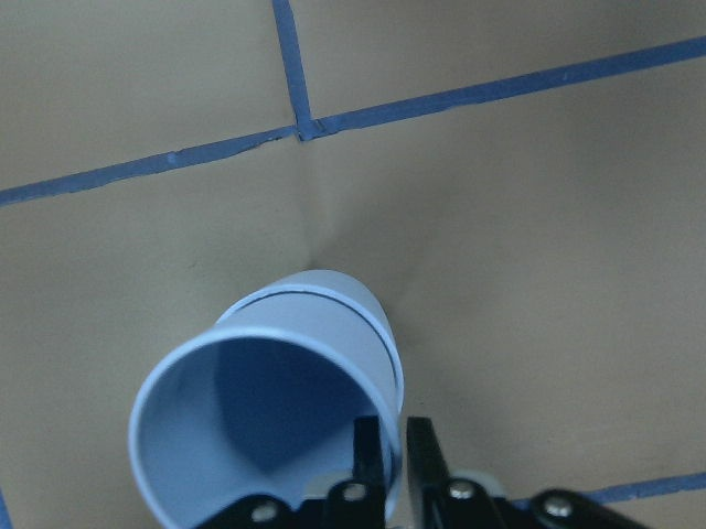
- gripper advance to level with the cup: 0.05 meters
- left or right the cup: Left
